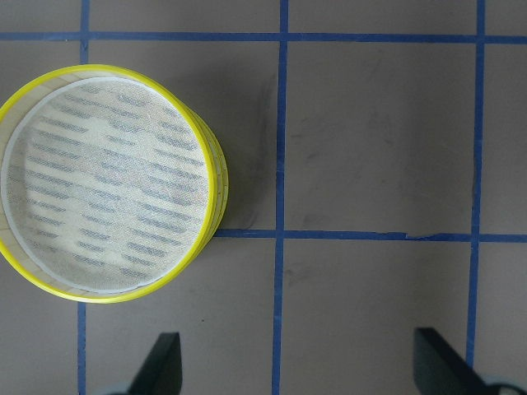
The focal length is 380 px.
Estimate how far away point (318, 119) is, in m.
0.461
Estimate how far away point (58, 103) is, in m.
0.376
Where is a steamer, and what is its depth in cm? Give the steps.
Position in the image: (102, 185)
Edges: (114, 67), (114, 302)
Size in the image = 302 - 67 = 235 px
True size ≈ 21.5 cm
Depth = focal length × true size / size in the image = 380 × 21.5 / 235 = 34.8 cm
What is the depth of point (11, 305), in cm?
47.3
